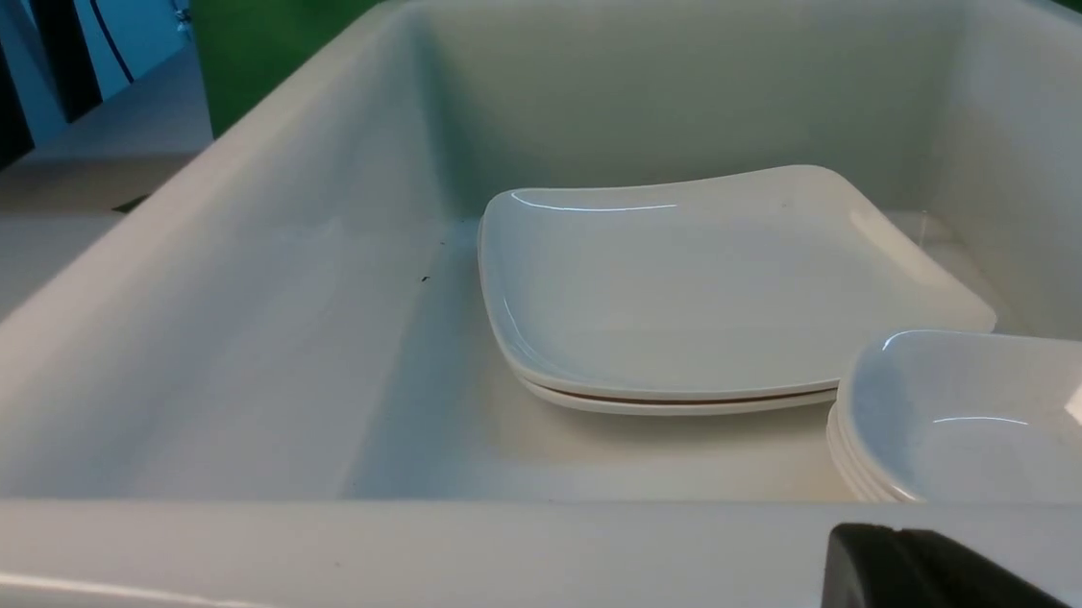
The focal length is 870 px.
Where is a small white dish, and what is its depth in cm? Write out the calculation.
Location: (706, 289)
Endpoints: (486, 307), (941, 267)
Size in the image = √((941 − 486)² + (307 − 267)²) = 457 px
Physical size ≈ 23.9 cm
Depth = focal length × physical size ÷ size in the image = 870 × 23.9 ÷ 457 = 45.5 cm
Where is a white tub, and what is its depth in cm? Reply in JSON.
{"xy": [250, 358], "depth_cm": 29.7}
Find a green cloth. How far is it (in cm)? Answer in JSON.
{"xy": [258, 35], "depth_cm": 59.8}
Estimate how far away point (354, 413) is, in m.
0.384
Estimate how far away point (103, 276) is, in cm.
23.9
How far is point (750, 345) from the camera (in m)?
0.431
